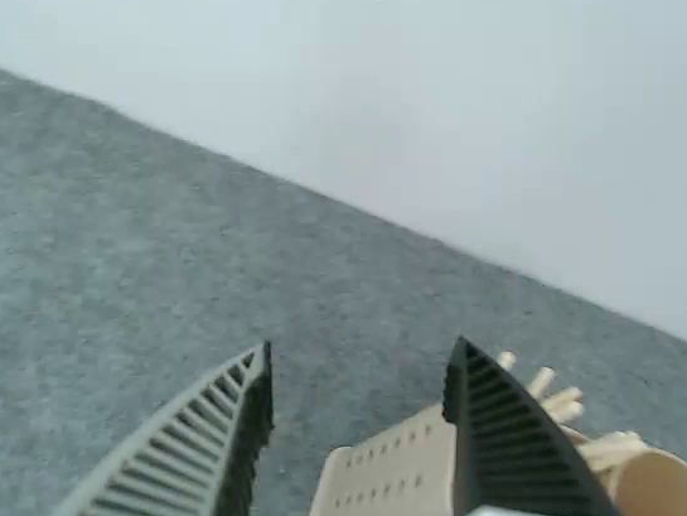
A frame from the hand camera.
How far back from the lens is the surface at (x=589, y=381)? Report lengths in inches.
21.9 inches.
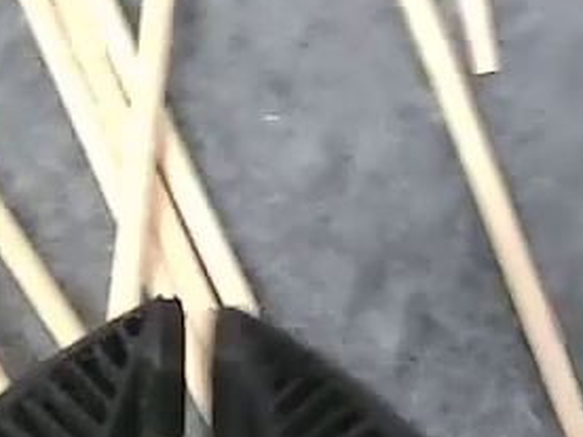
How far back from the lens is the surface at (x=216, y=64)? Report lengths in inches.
7.2 inches.
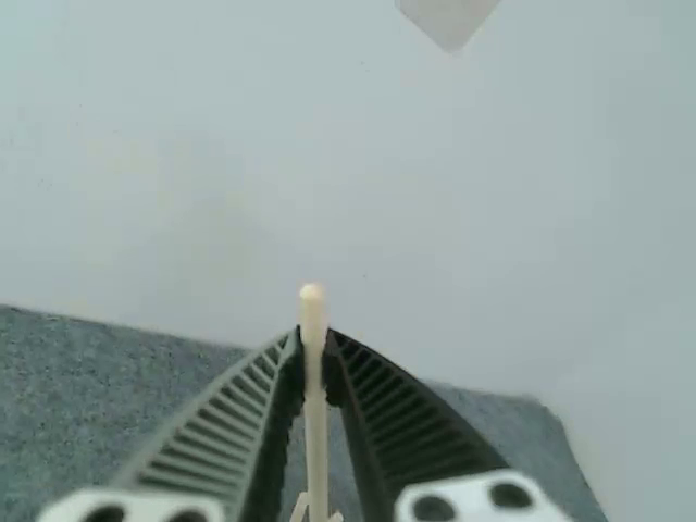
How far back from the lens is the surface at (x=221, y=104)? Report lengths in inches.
12.8 inches.
